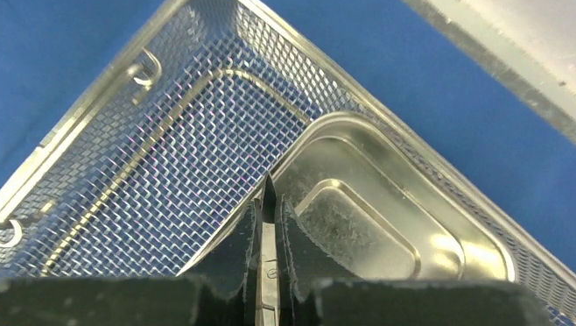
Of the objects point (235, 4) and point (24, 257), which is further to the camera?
point (24, 257)

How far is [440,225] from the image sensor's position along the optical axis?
268mm

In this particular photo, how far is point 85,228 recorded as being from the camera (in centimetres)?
24.9

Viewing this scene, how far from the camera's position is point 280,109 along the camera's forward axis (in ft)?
0.869

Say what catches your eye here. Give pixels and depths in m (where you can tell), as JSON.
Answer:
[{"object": "tray", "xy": [123, 165], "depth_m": 0.253}, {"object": "thin metal strip", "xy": [266, 274]}]

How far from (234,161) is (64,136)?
0.107 metres

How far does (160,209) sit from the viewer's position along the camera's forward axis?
0.254 metres

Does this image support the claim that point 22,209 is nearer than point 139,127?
Yes

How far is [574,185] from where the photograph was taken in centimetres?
28.5

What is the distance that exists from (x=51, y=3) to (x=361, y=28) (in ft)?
0.717

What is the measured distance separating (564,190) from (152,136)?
0.984 feet

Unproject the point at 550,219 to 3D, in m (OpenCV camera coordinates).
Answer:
(0.192, 0.041, 0.282)

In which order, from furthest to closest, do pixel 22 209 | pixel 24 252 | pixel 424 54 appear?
pixel 424 54, pixel 24 252, pixel 22 209

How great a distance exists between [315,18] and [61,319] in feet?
0.888

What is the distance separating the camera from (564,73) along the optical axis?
29.9cm

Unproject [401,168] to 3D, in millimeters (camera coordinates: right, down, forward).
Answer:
(71, 4, 241)

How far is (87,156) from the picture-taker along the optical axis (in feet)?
0.732

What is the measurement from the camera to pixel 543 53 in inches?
11.68
